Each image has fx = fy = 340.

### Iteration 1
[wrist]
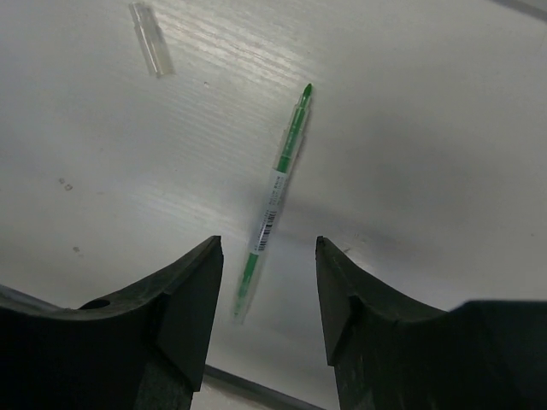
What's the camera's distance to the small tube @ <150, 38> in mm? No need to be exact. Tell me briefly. Approximately 165 mm.
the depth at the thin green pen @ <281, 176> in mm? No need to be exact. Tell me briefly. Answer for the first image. Roughly 179 mm.

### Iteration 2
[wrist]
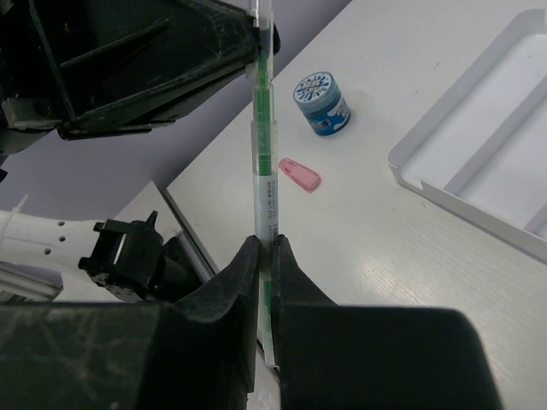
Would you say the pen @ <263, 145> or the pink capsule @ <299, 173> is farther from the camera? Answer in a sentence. My answer is the pink capsule.
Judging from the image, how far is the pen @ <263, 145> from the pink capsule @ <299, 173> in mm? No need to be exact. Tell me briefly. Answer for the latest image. About 368 mm apart.
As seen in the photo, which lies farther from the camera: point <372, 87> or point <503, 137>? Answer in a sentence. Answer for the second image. Point <372, 87> is farther.
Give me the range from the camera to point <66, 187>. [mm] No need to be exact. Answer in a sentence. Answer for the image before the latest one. It's about 191 mm away.
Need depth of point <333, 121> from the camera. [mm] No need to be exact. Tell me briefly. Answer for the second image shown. Estimated at 494 mm.
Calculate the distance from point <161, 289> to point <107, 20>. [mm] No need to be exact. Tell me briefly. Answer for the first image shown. Looks like 148 mm.
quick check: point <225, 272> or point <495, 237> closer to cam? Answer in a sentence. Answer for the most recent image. Point <225, 272> is closer.
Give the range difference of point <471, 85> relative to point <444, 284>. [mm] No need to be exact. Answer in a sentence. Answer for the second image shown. It's 95 mm deeper.
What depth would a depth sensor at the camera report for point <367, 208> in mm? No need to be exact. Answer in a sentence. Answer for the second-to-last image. It's 180 mm away.
